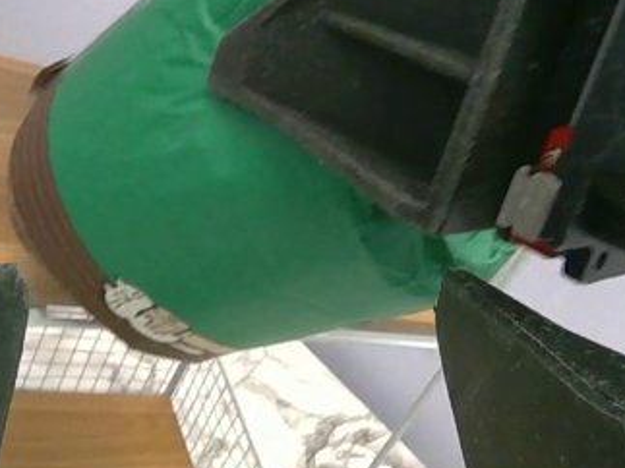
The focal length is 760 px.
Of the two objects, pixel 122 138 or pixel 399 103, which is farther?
pixel 122 138

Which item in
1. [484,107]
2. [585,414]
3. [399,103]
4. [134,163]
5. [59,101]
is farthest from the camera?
[59,101]

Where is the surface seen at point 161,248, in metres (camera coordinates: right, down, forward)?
(-0.039, 0.004, 0.191)

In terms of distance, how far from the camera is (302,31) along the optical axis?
149 mm

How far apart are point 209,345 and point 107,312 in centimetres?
3.2

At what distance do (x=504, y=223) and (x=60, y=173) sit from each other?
0.450 feet

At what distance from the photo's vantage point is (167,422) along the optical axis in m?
0.566

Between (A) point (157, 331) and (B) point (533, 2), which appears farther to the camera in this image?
(A) point (157, 331)

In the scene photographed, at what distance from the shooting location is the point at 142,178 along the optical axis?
0.185 meters

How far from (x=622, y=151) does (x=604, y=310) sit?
545 mm

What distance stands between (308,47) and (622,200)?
7.2cm

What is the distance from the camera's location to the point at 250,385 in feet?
2.185

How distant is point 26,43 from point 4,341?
41.8 cm

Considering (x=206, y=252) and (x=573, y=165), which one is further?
(x=206, y=252)

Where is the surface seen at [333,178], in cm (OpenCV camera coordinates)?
(0.4, -1.2, 16.2)

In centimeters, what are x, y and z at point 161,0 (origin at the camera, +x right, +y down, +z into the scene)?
(-3.8, -5.8, 18.4)

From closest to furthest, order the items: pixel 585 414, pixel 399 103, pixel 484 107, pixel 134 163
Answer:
1. pixel 585 414
2. pixel 484 107
3. pixel 399 103
4. pixel 134 163

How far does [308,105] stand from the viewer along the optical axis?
5.90 inches

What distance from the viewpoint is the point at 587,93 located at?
9.8 centimetres

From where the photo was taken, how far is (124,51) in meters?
0.188

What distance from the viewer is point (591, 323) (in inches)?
24.07

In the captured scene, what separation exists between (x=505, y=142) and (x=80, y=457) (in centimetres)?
46.1

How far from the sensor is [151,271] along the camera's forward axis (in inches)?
7.82
